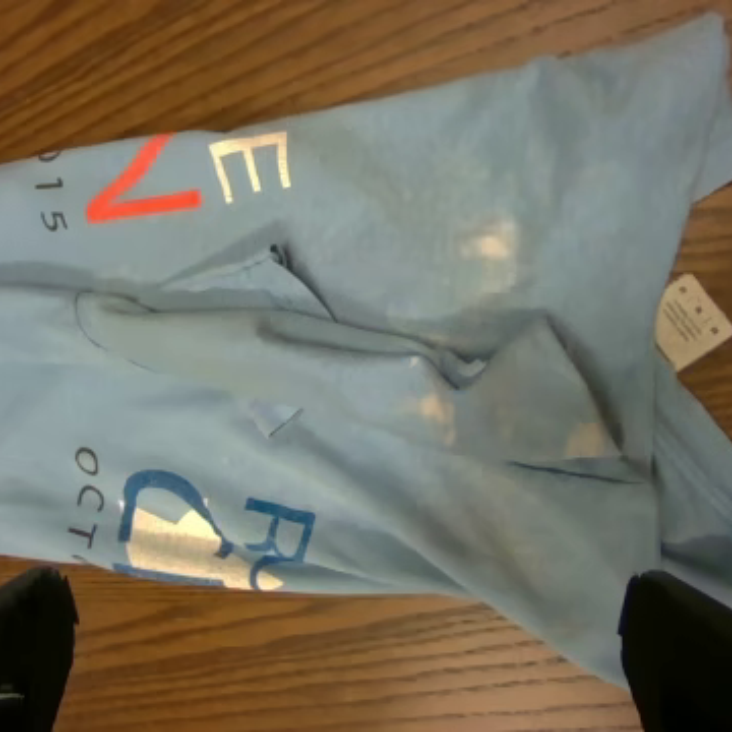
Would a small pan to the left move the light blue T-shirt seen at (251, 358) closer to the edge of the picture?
no
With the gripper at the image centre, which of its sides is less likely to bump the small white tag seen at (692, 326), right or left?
left
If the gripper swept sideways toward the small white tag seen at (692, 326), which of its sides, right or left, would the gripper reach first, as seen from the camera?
left
